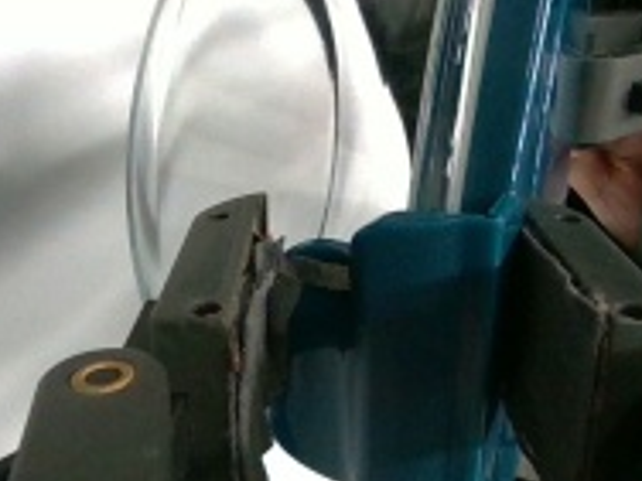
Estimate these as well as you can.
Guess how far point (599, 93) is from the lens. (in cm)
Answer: Maybe 19.2 cm.
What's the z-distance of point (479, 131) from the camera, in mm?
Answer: The camera is 98 mm from point (479, 131).
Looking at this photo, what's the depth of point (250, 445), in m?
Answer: 0.085 m, roughly.
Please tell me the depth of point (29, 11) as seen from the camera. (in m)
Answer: Close to 0.258 m.
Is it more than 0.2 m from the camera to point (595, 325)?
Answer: no
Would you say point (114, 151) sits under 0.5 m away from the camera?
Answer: yes
